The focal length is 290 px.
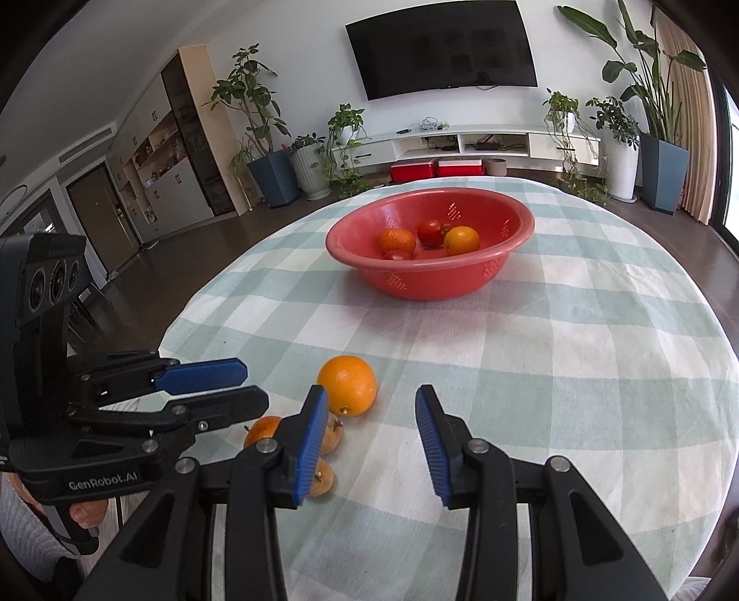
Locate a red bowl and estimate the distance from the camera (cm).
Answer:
(430, 282), 20.7 cm

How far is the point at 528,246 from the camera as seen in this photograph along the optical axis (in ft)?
0.91

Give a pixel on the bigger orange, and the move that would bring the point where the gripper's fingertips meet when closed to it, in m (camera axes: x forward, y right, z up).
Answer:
(347, 384), offset (0.036, -0.015, -0.001)

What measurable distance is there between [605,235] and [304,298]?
0.39 meters

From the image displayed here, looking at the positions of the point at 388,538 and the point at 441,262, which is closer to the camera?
the point at 388,538

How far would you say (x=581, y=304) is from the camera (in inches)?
7.75

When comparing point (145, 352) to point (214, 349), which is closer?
point (145, 352)

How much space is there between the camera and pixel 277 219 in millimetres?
2208

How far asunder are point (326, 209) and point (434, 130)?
5.781 feet

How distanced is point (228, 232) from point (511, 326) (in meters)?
2.85

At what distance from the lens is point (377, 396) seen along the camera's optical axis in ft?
0.62

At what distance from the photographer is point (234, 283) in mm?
370

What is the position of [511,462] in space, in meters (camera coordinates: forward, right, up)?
(0.074, 0.044, -0.044)

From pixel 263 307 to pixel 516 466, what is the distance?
293 millimetres

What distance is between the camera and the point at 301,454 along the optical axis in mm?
77

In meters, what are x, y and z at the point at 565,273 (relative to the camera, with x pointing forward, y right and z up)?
(0.230, 0.192, 0.048)

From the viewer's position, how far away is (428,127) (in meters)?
1.76

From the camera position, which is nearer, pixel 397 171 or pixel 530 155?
pixel 530 155

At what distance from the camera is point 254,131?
2013 millimetres
